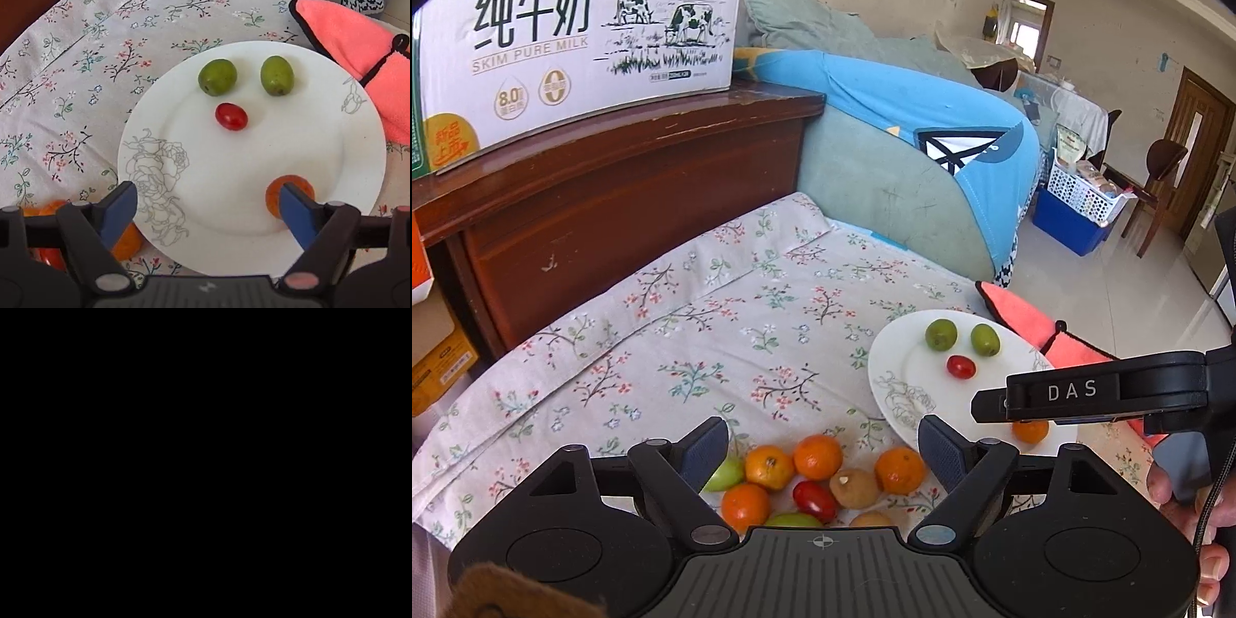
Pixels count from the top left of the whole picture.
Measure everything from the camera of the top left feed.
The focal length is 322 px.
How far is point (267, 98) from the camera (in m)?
0.269
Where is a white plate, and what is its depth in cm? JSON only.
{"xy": [340, 159], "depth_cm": 22.2}
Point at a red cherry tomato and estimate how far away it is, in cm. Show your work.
Position in the image: (232, 117)
Opposite edges: (215, 112), (247, 122)
Apparent size = √((247 − 215)² + (122 − 112)²) = 34 px
Physical size ≈ 2.7 cm
Depth = focal length × physical size ÷ apparent size = 322 × 2.7 ÷ 34 = 25.6 cm
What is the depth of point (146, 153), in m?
0.253
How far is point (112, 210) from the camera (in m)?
0.104
